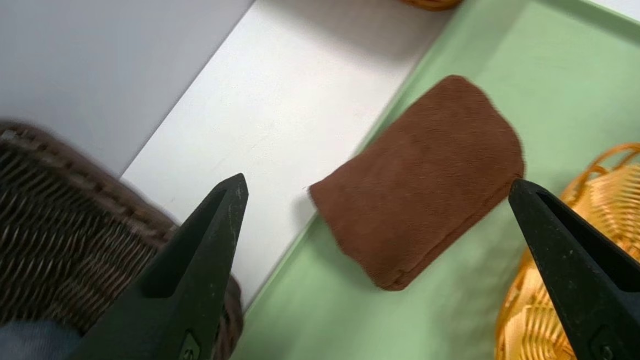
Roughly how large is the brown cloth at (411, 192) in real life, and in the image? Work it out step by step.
Real size ≈ 12.1 cm
Opposite edges: (342, 249), (503, 118)
Apparent size = √((503 - 342)² + (249 - 118)²) = 208 px
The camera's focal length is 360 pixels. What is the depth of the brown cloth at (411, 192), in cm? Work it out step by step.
Depth = focal length · real size / apparent size = 360 · 12.1 / 208 = 20.9 cm
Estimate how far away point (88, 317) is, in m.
0.27
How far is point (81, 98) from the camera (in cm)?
24.4
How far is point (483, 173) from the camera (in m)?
0.21
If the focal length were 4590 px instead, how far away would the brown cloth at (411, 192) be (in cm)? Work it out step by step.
Depth = focal length · real size / apparent size = 4590 · 12.1 / 208 = 267.0 cm
